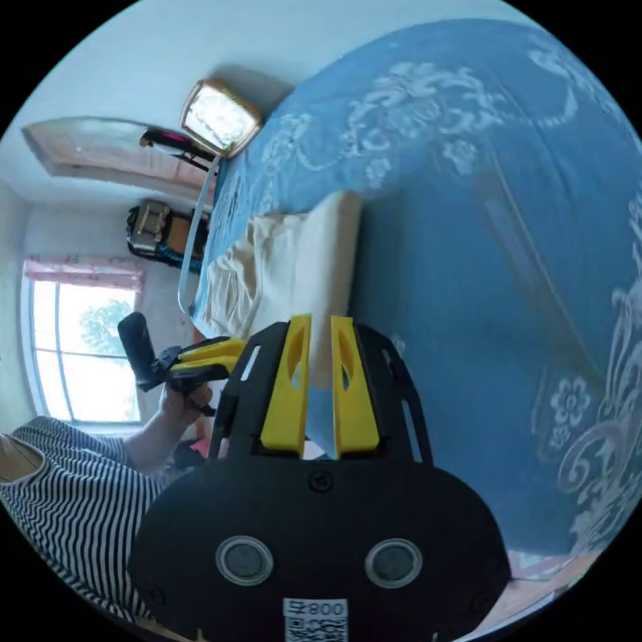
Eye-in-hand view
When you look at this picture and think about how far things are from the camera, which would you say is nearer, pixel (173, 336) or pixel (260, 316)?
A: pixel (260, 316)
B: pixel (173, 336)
A
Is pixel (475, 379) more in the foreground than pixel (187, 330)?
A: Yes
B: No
A
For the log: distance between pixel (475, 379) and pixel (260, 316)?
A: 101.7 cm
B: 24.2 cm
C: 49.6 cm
C
